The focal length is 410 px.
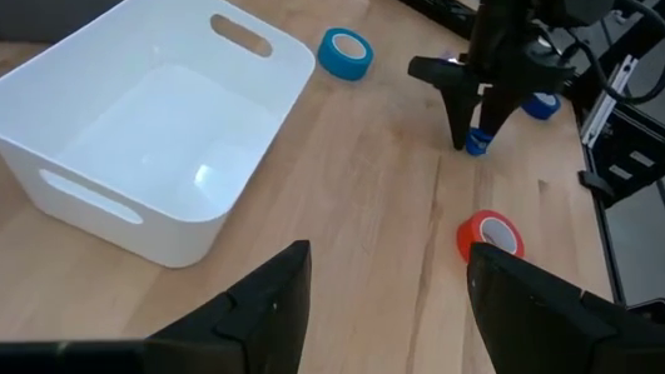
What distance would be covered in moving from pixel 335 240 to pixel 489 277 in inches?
9.88

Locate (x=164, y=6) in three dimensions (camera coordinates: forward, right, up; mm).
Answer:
(329, -135, 145)

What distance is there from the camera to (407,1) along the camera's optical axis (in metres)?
0.639

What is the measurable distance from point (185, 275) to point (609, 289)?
43.6 centimetres

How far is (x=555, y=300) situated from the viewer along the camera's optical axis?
6.9cm

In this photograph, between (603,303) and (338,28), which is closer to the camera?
(603,303)

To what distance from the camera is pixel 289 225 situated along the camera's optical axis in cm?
33.1

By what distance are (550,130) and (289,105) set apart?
441 mm

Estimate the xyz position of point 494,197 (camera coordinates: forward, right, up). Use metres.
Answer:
(0.448, 0.182, -0.011)

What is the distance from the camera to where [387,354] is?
0.980 ft

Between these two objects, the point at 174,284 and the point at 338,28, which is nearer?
the point at 174,284

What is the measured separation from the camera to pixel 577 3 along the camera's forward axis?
325 mm

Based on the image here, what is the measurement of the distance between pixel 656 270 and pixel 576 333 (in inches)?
99.41

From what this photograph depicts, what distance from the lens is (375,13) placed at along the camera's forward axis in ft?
1.921

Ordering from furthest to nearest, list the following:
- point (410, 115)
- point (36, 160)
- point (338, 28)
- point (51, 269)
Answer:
point (338, 28) > point (410, 115) > point (51, 269) > point (36, 160)

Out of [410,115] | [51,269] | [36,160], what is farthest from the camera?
[410,115]

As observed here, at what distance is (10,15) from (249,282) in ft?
1.168

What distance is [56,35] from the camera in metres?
0.339

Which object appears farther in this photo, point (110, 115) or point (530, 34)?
point (530, 34)

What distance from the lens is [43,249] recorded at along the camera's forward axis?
25.6 centimetres

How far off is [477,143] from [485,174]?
3.8cm

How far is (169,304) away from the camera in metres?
0.265

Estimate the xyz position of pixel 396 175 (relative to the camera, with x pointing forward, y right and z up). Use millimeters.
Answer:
(409, 65, 11)
